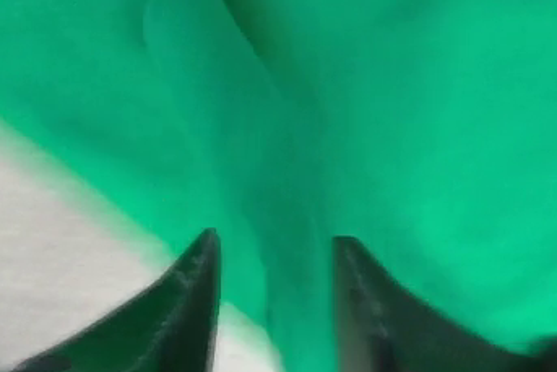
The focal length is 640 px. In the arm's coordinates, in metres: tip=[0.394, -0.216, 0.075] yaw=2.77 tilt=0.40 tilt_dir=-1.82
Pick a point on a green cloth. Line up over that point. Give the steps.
Green cloth: pixel (474, 23)
Going straight down, the gripper lands at: (291, 133)
Gap right in the image: about 0.053 m
Gap up in the image: about 0.037 m
Image right, in the arm's axes = (cos(yaw), sin(yaw)) = (cos(2.77), sin(2.77)) = (-0.932, 0.363)
Image up, in the arm's axes = (-sin(yaw), cos(yaw)) = (-0.363, -0.932)
Move = gap right * image right + gap up * image up = 0.053 * (-0.932, 0.363) + 0.037 * (-0.363, -0.932) = (-0.063, -0.015) m
Goal = tip + move = (0.394, -0.216) + (-0.063, -0.015) = (0.331, -0.231) m
Distance to move = sqrt((-0.063)^2 + (-0.015)^2) = 0.065 m
Lined up already (within 0.02 m)? 0.065 >= 0.02, so no
